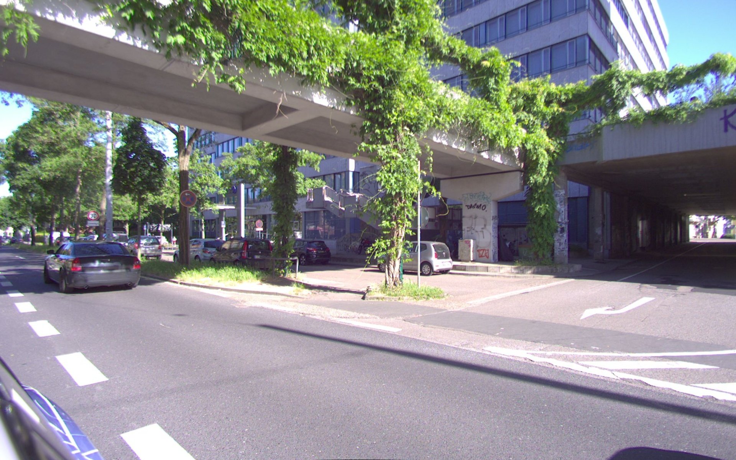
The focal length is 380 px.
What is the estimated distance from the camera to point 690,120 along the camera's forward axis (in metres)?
14.4

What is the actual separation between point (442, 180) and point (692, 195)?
2755cm

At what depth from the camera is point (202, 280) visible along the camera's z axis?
12578 millimetres

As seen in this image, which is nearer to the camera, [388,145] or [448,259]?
[388,145]

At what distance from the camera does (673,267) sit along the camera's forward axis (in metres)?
21.4

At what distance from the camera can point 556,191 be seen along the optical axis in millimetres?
18846

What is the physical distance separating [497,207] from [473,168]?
2263 mm

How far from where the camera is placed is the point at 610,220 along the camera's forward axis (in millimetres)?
26602

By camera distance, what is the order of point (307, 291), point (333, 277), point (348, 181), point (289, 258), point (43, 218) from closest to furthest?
point (307, 291)
point (289, 258)
point (333, 277)
point (348, 181)
point (43, 218)

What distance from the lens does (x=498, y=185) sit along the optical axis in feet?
61.1

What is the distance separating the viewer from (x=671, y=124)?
14.9 m

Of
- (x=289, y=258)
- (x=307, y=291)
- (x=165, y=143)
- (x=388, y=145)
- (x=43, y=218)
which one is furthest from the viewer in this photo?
(x=43, y=218)

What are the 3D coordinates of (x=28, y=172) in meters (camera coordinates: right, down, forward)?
(-26.97, -4.41, 30.93)

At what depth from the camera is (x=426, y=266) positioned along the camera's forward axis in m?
16.5

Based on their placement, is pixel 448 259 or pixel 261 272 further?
pixel 448 259

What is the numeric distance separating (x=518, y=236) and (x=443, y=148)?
48.2 feet

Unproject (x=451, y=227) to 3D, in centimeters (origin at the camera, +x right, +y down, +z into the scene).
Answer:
(542, -10, 2320)

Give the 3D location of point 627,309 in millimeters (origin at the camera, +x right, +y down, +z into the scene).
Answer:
(5965, 1760, 8592)

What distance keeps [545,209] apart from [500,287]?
653 centimetres

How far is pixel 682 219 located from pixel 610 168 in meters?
56.5

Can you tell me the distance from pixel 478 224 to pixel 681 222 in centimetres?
6128

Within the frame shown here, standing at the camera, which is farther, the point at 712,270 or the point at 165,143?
the point at 165,143

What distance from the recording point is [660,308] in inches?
350
